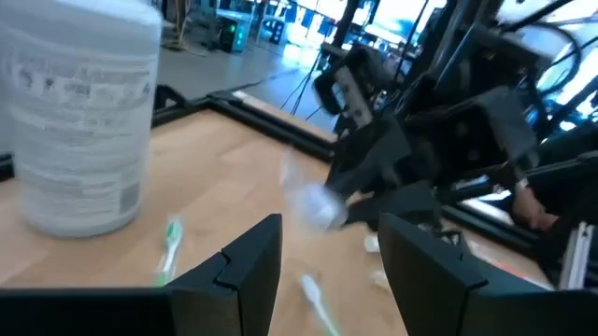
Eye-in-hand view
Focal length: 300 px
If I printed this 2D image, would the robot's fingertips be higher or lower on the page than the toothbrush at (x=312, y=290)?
higher
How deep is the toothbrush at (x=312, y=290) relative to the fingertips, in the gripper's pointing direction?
~16.0cm
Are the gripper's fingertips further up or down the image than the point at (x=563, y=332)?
up
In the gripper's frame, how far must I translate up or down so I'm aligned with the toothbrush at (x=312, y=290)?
down by 17.3cm
